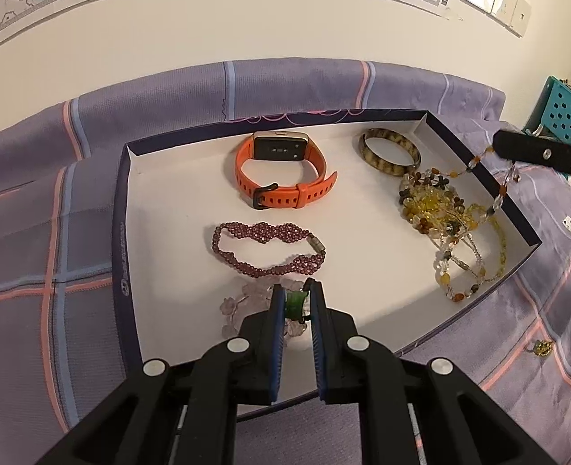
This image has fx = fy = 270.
Operator: From where the camera stands, is the surface at column 230, row 363 or the surface at column 288, row 402 closer?
A) the surface at column 288, row 402
B) the surface at column 230, row 363
Robot: B)
Operator: From where the camera stands, is the surface at column 162, row 205 or the surface at column 151, row 72 closer?
A) the surface at column 151, row 72
B) the surface at column 162, row 205
Robot: B)
Operator: From where the camera stands, is the surface at column 510, row 289 or the surface at column 209, row 57 closer?
A) the surface at column 209, row 57
B) the surface at column 510, row 289
Robot: B)
